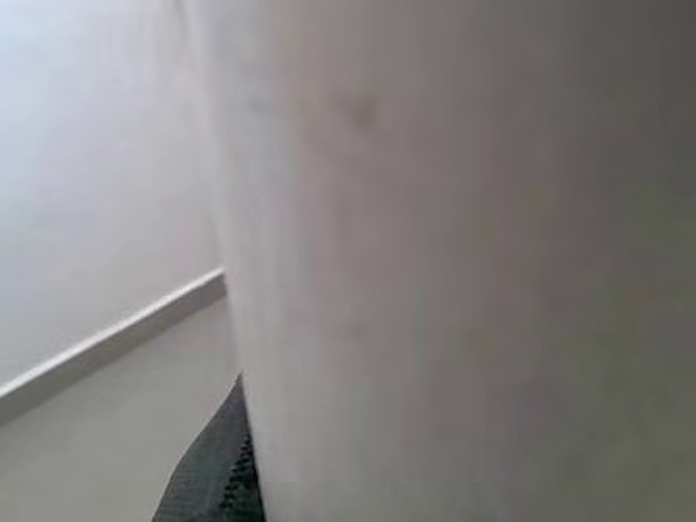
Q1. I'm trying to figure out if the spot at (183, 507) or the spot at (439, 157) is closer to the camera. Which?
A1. the spot at (439, 157)

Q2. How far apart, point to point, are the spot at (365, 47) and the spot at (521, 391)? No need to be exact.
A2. 3 cm

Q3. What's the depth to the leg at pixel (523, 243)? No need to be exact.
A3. 4 cm

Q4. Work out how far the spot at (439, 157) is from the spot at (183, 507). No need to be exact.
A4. 4 cm

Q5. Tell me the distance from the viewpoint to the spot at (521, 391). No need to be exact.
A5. 5 cm

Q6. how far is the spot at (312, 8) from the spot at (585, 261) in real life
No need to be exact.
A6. 3 cm

